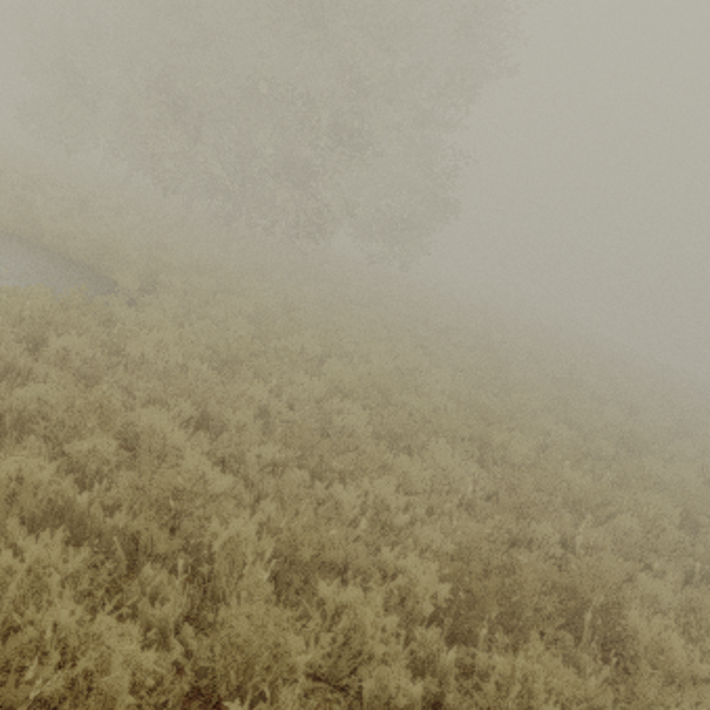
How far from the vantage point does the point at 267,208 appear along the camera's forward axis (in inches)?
963

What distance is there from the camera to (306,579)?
563cm

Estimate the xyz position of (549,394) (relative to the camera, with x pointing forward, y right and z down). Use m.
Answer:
(17.58, 4.74, 0.88)

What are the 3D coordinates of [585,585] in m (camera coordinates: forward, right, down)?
(6.60, 2.02, 2.03)

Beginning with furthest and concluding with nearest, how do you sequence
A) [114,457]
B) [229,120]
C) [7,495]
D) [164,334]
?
1. [229,120]
2. [164,334]
3. [114,457]
4. [7,495]

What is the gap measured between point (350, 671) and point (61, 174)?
25634 millimetres

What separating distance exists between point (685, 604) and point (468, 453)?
313 cm

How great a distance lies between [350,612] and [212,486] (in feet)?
5.43

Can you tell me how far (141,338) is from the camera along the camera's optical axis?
8.18 metres

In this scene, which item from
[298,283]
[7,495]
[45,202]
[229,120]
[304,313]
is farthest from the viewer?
[229,120]

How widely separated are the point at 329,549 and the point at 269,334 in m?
7.03

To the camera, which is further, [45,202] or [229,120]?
[229,120]

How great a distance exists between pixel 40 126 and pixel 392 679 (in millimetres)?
33589

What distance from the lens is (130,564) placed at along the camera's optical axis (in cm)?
508

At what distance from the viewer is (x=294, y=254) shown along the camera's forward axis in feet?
87.9

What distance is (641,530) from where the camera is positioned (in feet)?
31.5

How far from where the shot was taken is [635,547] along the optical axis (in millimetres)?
8717

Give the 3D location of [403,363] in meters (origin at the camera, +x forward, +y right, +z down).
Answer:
(14.56, 0.94, 0.11)

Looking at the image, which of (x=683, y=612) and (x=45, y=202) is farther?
(x=45, y=202)

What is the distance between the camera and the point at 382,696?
4.58 metres

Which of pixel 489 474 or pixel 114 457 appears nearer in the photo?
pixel 114 457

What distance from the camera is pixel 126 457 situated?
20.1 ft

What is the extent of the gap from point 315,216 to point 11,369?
59.2ft
